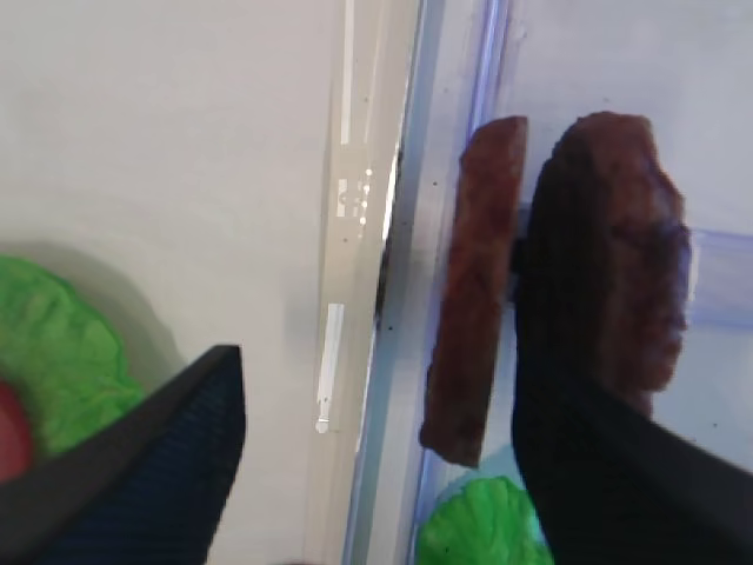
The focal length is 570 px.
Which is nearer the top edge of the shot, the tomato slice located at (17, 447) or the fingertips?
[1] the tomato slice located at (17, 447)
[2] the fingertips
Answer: [2]
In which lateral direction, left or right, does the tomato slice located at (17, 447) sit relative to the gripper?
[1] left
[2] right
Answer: [1]
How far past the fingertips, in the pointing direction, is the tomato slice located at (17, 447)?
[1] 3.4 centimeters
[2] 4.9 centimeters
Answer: [2]
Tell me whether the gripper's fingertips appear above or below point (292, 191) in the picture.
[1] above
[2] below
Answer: [2]
